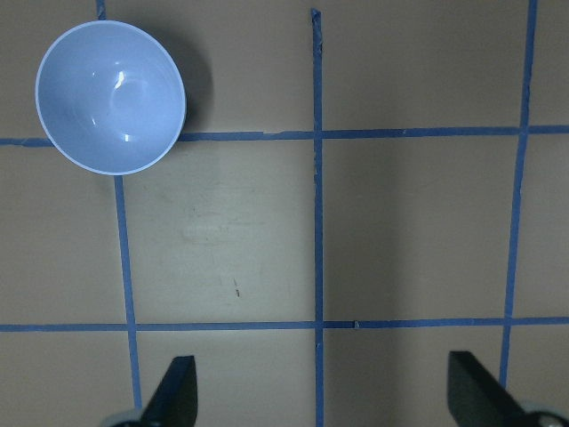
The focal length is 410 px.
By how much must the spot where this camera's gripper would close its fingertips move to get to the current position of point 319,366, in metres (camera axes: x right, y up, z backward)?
(0.030, -0.139, -0.378)

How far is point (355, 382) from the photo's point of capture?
54.2 cm

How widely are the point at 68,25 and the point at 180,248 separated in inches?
11.16

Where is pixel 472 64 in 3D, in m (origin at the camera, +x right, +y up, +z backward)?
(0.212, 0.172, -0.470)

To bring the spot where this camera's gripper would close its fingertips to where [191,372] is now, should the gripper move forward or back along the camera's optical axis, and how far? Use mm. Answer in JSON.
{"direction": "back", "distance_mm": 20}

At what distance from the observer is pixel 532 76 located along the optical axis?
0.470 metres

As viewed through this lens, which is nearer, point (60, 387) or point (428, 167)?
point (428, 167)

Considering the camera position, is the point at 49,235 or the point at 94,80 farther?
the point at 49,235

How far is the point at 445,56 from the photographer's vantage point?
46.8cm

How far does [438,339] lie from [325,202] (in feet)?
0.761

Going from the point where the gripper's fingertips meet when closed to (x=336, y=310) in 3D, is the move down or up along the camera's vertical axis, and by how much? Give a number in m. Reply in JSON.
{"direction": "down", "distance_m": 0.063}

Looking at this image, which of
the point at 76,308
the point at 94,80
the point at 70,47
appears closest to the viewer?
the point at 70,47

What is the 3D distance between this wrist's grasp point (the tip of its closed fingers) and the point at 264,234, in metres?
0.351

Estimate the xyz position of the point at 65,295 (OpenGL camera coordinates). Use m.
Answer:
(-0.281, -0.102, -0.522)

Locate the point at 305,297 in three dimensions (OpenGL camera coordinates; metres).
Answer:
(0.023, -0.104, -0.522)

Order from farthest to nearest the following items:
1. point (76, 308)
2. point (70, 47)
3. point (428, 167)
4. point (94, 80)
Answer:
point (76, 308) > point (428, 167) > point (94, 80) > point (70, 47)

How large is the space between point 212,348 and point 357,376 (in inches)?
7.64

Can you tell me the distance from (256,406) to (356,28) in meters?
0.488

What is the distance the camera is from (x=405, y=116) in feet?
1.578

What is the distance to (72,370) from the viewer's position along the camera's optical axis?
0.541 metres

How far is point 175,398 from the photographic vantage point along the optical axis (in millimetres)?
120

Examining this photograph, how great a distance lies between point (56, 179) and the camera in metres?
0.495

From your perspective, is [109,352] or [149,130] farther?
[109,352]

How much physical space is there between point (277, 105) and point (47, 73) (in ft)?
0.782

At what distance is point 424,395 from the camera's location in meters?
0.545

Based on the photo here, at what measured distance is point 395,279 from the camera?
517 mm

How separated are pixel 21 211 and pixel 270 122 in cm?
32.3
